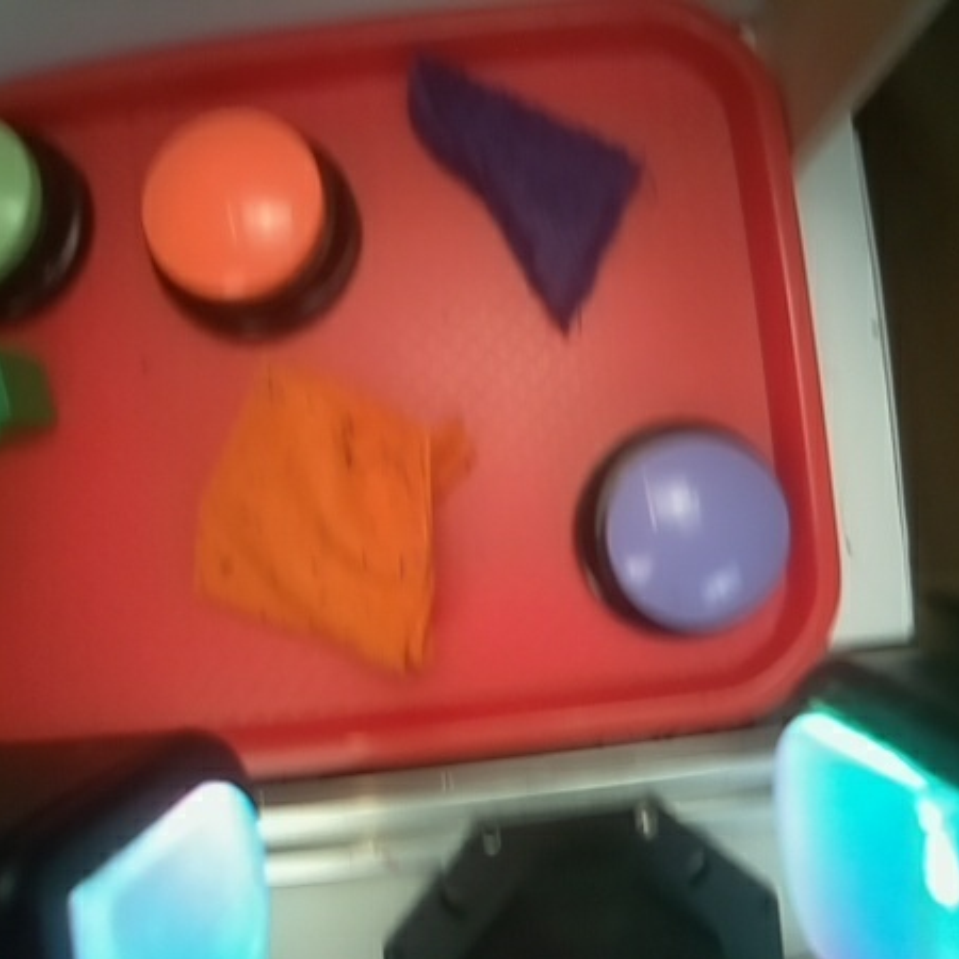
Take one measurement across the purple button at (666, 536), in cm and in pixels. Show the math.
Actual size ≈ 7.8 cm
Edge pixels: (589, 564), (782, 496)
Size in the image = √((782 − 589)² + (564 − 496)²) = 205 px
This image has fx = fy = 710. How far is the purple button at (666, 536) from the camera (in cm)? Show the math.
Distance = focal length × actual size ÷ size in the image = 710 × 7.8 ÷ 205 = 27.0 cm
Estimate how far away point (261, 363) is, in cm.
28.0
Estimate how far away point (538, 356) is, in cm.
28.7
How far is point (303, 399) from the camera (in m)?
0.266
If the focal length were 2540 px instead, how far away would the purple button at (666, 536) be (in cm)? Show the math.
Distance = focal length × actual size ÷ size in the image = 2540 × 7.8 ÷ 205 = 96.6 cm
